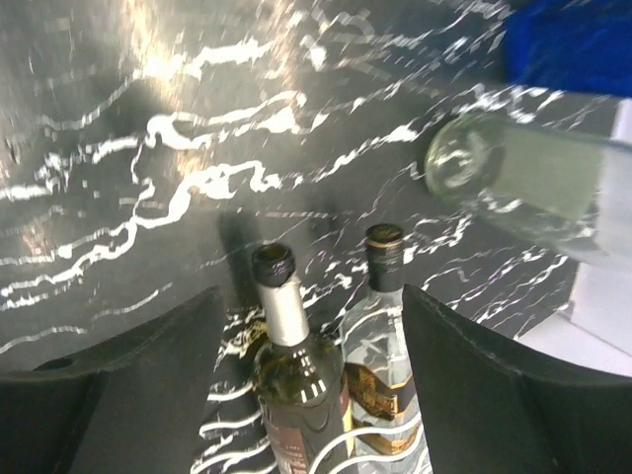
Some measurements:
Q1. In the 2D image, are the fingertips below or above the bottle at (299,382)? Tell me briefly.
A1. The fingertips appear above the bottle at (299,382) in the 2D image.

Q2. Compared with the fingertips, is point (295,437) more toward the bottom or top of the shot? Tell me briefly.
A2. Point (295,437) is closer to the bottom edge than the fingertips.

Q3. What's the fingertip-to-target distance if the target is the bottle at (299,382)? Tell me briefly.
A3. The distance separating the bottle at (299,382) from the fingertips is 154 millimeters.

